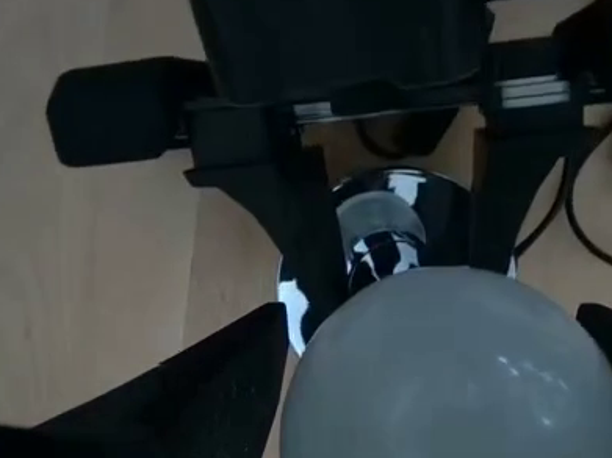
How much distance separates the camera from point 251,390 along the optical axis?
3.32 inches

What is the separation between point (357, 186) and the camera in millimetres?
191

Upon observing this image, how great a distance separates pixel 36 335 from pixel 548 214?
22.8 cm

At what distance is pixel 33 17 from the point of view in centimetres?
21.7

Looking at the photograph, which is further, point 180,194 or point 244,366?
point 180,194

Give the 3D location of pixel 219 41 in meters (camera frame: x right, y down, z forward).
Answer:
(-0.013, -0.029, 0.083)

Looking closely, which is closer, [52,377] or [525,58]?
[525,58]

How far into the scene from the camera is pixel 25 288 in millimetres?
231

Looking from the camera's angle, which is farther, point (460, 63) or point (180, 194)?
point (180, 194)

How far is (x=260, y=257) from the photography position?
0.224 metres

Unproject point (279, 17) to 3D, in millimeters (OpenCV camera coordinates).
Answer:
(-4, -32, 79)

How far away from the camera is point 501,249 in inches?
5.42

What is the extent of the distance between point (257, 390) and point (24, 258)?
179 mm

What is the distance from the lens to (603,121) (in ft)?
0.680

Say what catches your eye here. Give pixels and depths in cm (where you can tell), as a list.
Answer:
- socket (381, 225): 18.7 cm
- bulb (451, 405)

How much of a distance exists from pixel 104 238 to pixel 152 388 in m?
0.169

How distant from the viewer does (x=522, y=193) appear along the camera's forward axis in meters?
0.129

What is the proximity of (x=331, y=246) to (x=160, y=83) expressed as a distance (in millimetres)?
66
